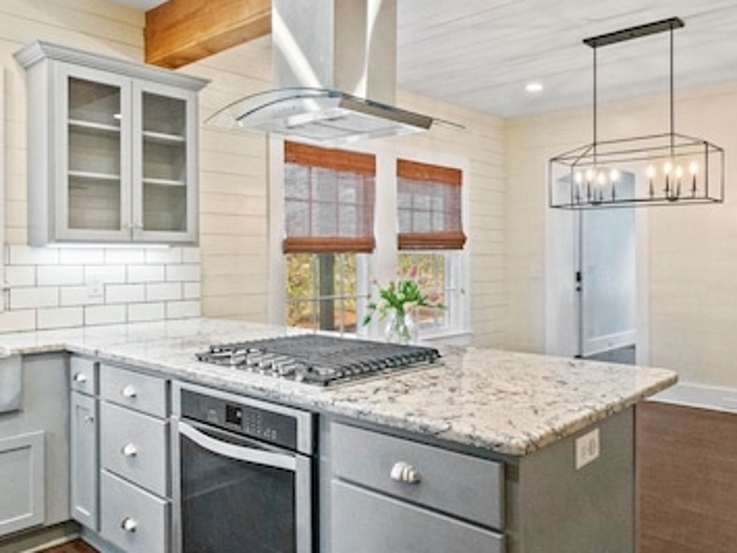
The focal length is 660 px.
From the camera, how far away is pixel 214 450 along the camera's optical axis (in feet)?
7.43

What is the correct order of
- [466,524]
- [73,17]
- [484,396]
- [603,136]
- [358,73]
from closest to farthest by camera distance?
[466,524], [484,396], [358,73], [73,17], [603,136]

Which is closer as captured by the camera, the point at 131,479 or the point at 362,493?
the point at 362,493

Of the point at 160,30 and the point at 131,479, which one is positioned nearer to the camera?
the point at 131,479

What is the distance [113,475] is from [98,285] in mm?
1298

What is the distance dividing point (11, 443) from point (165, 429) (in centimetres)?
88

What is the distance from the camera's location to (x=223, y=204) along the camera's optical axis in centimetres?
427

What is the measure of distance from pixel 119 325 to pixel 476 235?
3475mm

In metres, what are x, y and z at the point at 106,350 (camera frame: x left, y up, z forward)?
(1.06, -0.30, 2.88)

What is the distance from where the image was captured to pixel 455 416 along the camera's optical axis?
61.8 inches

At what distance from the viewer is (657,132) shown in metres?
5.37

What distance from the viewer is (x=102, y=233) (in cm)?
355

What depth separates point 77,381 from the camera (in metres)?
3.12

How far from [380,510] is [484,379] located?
21.7 inches

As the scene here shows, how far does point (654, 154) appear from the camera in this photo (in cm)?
542

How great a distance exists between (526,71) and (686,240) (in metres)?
1.97

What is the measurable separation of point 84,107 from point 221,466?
86.1 inches

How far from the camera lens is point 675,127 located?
208 inches

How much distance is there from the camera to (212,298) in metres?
4.27

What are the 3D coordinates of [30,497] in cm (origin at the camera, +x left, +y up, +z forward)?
(143, -95, 307)

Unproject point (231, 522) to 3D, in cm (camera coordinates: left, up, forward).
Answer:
(43, -80, 222)

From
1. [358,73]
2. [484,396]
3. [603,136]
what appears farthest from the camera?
[603,136]

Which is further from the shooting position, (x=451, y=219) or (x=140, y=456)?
(x=451, y=219)
